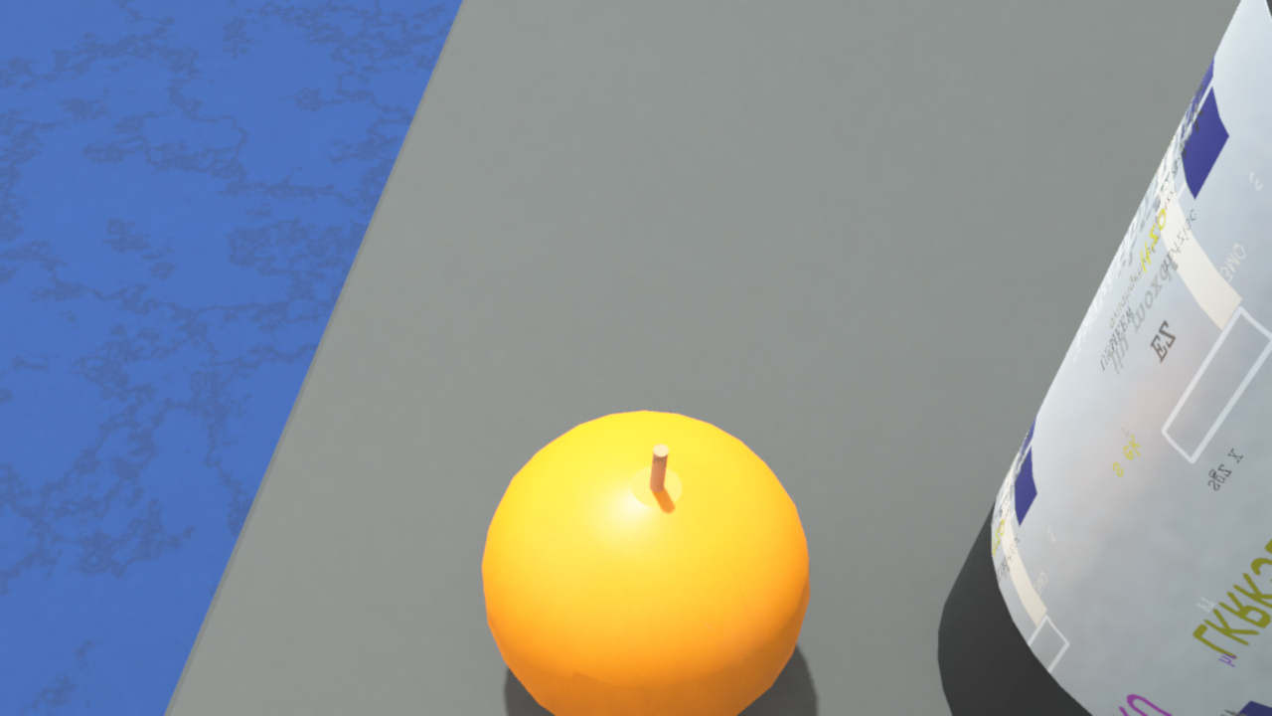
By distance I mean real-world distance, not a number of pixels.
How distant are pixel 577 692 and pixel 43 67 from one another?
1391mm

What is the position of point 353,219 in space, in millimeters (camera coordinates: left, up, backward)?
(289, 142, -1221)

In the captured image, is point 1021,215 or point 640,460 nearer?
point 640,460

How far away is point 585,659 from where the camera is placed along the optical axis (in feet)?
0.641

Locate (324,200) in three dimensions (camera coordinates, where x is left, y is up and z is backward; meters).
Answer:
(0.323, 0.163, -1.237)

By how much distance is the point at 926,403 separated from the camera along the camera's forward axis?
290 mm

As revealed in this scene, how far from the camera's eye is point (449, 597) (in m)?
0.247

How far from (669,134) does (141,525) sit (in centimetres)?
76.5

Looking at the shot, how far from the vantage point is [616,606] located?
0.632 ft

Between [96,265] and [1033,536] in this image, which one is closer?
[1033,536]

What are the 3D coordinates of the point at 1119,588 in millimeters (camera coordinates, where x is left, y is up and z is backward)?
(-72, -34, -177)

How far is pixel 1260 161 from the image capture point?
0.440ft

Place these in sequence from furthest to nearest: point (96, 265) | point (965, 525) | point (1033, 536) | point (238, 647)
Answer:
point (96, 265) > point (965, 525) > point (238, 647) > point (1033, 536)

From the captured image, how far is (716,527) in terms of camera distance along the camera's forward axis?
198 millimetres

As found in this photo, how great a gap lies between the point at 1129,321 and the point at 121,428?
1.008 metres

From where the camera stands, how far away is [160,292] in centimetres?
113.8

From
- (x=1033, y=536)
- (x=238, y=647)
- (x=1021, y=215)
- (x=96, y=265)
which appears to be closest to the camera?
(x=1033, y=536)

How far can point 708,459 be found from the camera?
20.7cm

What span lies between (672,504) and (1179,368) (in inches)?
3.22

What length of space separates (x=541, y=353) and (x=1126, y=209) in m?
0.176

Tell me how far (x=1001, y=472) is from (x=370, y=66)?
1.241 meters

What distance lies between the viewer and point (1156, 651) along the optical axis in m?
0.177

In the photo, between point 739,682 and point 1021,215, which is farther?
point 1021,215
